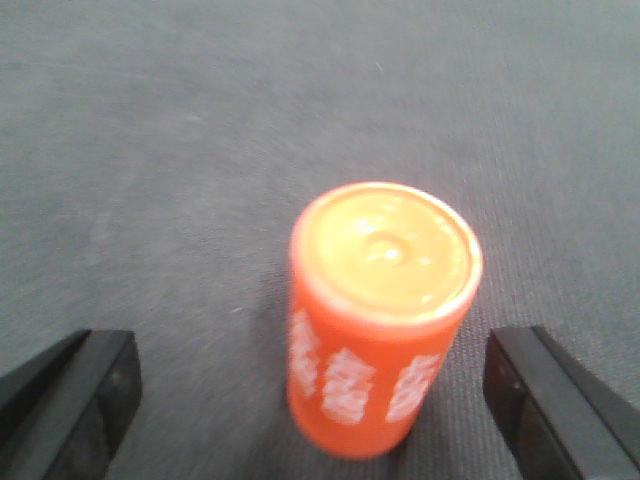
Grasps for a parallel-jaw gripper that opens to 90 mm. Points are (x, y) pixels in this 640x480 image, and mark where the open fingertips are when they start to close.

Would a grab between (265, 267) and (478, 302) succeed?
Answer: Yes

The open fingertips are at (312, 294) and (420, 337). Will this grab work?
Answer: No

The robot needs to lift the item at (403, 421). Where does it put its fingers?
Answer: [[252, 276], [489, 359]]

